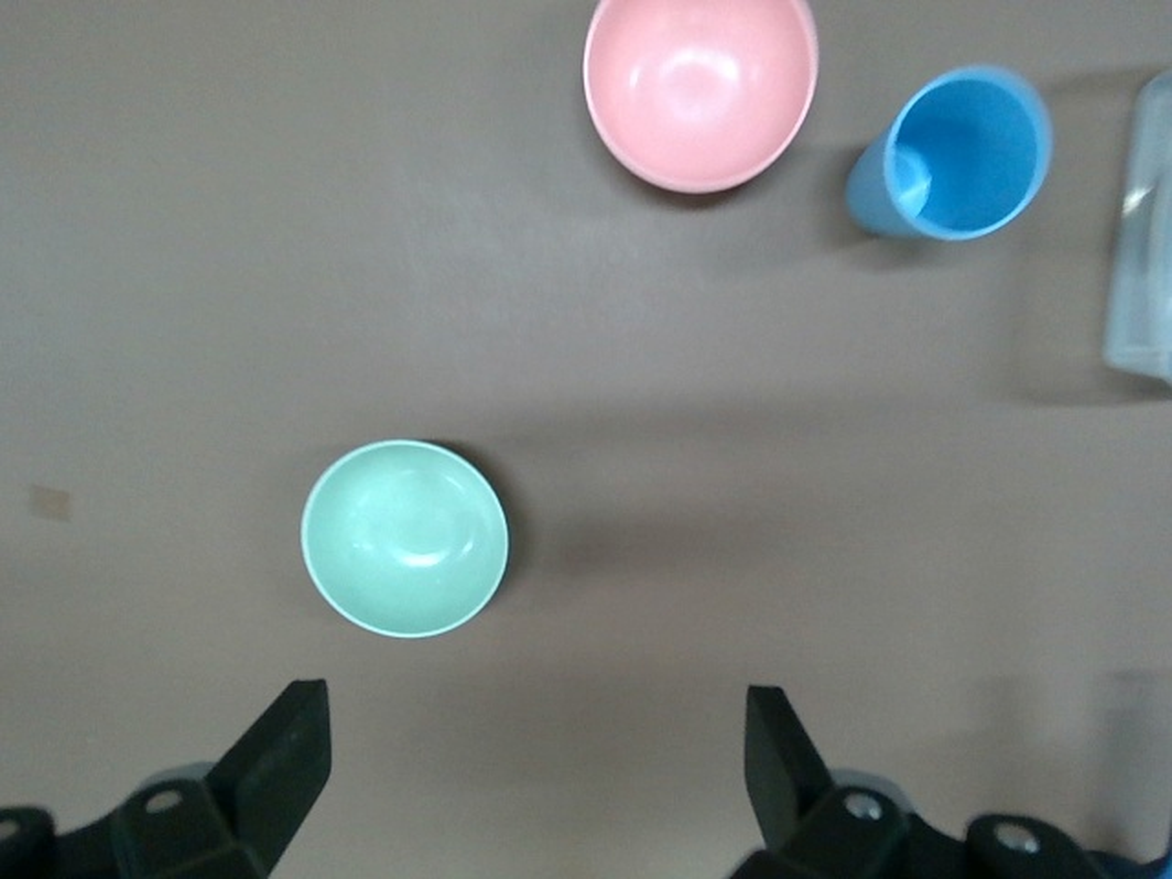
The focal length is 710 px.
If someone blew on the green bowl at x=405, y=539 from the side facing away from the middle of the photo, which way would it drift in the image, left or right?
right

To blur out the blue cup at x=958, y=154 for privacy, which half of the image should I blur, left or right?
right

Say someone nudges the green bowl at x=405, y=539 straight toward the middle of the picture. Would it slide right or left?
right

